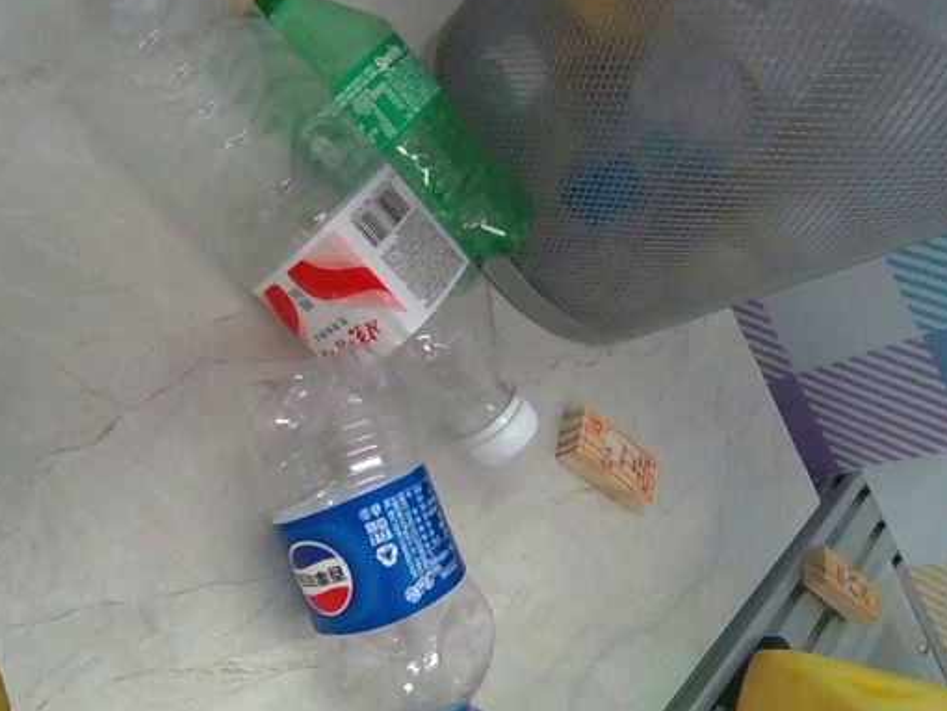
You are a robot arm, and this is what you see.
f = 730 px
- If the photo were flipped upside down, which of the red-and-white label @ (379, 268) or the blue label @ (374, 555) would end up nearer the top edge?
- The blue label.
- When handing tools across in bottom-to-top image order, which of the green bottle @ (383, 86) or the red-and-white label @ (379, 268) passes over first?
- The red-and-white label.
